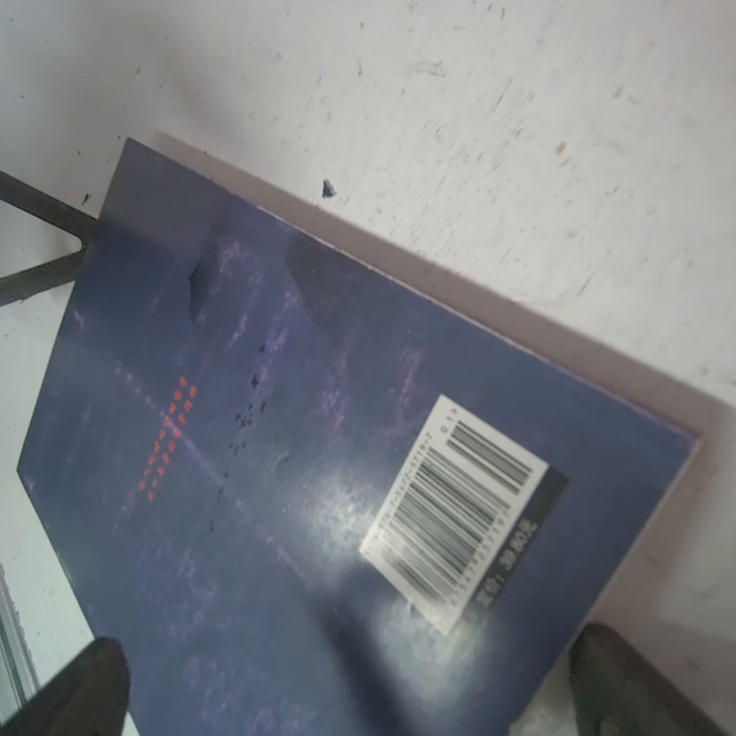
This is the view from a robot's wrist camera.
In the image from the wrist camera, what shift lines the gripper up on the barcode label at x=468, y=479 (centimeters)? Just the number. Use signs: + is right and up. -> +3.2, +2.6
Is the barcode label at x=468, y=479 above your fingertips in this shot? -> yes
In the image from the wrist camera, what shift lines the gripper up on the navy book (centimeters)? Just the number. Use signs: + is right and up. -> +0.9, +0.9
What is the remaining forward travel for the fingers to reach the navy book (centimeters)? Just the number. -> 3.0
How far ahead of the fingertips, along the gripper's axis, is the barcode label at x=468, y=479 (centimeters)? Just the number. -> 1.9
